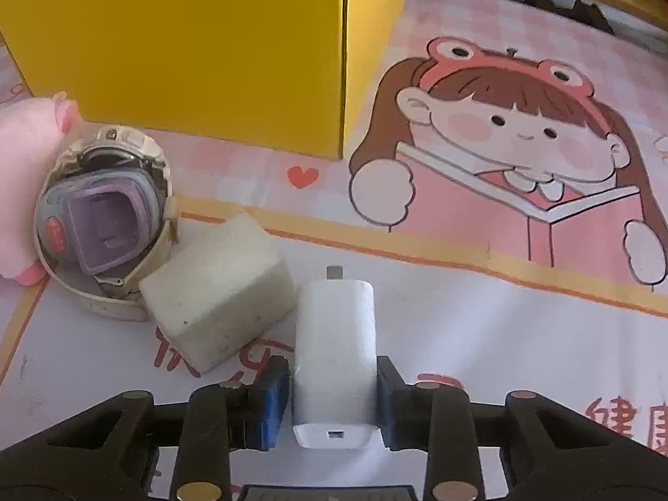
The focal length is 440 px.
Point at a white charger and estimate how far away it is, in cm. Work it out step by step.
Position in the image: (335, 359)
Endpoints: (294, 358), (376, 358)
Size in the image = 376 − 294 = 82 px
Real size ≈ 2.3 cm
Distance from the camera = focal length × real size ÷ size in the image = 440 × 2.3 ÷ 82 = 12.3 cm
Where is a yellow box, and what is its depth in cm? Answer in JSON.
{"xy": [201, 32], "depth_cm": 18.3}
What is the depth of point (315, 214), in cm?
21.8
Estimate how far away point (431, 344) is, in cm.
18.1
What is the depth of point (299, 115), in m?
0.216
